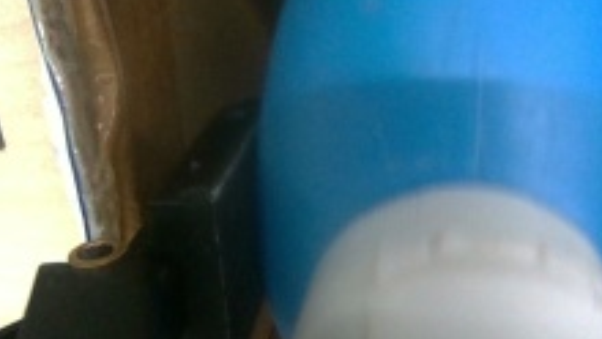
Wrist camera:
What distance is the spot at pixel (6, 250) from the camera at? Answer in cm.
33.9 cm.

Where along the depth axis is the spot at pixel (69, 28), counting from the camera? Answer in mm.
72 mm.

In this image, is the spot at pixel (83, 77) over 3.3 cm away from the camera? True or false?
True.

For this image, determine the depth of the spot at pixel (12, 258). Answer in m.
0.340 m.

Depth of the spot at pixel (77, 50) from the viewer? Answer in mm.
74 mm.

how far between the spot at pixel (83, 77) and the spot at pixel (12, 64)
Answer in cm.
23.5 cm.

